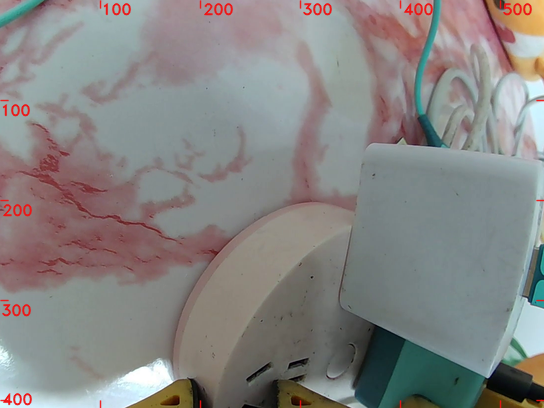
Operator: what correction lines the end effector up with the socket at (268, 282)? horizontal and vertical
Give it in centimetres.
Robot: 1 cm to the right and 3 cm up.
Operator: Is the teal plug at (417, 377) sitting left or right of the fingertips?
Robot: Right.
